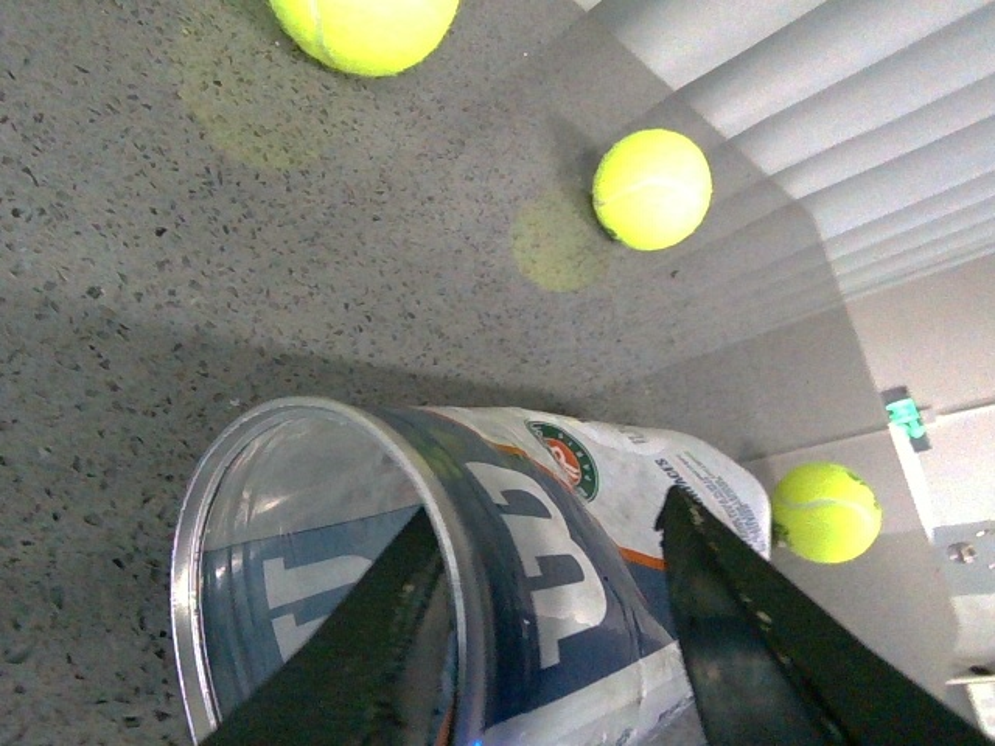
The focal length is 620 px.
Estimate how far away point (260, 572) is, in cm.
13.4
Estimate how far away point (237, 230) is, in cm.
17.7
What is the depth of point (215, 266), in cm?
16.8
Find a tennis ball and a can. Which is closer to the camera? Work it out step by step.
Tennis ball: at (655, 177), depth ≈ 33.0 cm
Can: at (565, 645), depth ≈ 9.4 cm
Depths: 9.4 < 33.0
Closer: can
